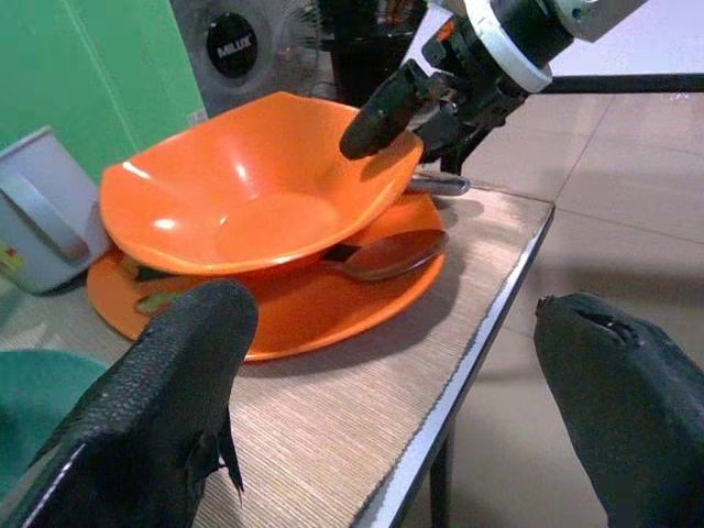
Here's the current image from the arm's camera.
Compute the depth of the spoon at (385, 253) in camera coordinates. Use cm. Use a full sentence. Judging by eye, the spoon at (385, 253) is 27.9 cm from the camera.
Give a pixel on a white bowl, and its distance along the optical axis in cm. I can't answer that: there isn't a white bowl in the photo.
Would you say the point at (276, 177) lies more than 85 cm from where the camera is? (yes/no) no
